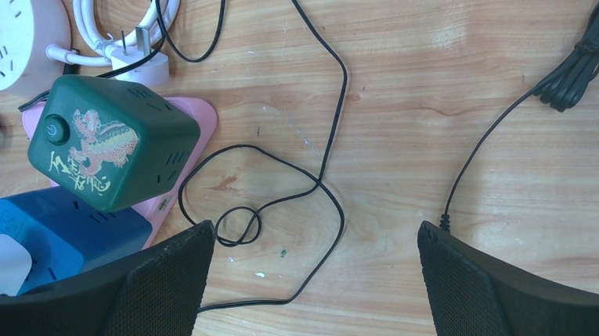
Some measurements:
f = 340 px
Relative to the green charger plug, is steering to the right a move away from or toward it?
away from
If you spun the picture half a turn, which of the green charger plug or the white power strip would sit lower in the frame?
the white power strip
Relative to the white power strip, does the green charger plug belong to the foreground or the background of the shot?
the foreground
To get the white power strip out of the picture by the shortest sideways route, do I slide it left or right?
left
